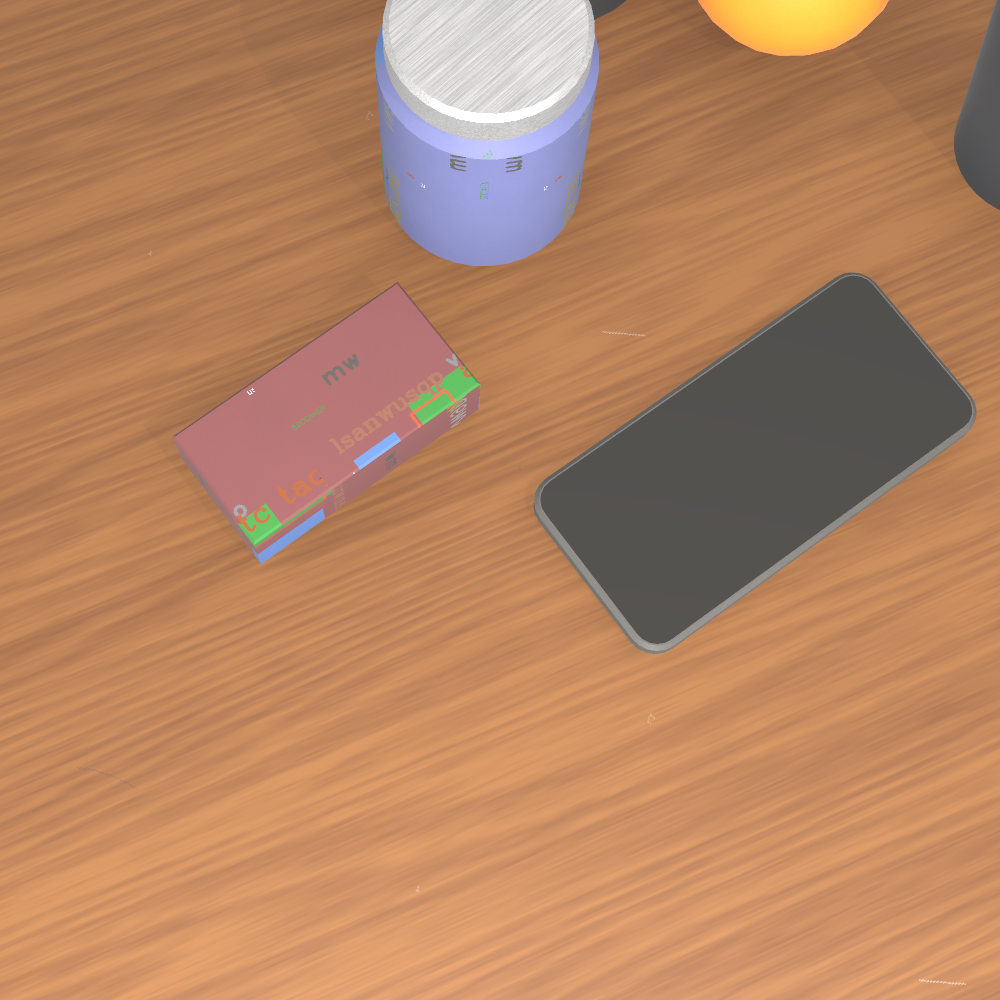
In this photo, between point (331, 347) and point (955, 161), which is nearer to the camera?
point (331, 347)

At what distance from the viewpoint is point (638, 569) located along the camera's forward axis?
2.005 ft

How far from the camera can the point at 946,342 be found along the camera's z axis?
0.647 metres

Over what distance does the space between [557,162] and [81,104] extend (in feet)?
0.623

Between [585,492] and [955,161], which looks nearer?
[585,492]

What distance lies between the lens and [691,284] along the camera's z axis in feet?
2.134

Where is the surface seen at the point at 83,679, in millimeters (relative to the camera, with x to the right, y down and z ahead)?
(-137, 59, 603)

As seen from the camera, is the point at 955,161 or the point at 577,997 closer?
the point at 577,997

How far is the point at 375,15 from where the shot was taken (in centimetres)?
67.8

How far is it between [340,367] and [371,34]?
144mm

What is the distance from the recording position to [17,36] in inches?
26.43

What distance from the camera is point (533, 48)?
556 millimetres

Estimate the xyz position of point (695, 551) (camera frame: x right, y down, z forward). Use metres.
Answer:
(0.065, 0.017, 0.613)

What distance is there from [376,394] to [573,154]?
0.102m

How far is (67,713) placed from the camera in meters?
0.600

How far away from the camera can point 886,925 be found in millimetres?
588

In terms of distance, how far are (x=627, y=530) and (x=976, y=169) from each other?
18.3cm
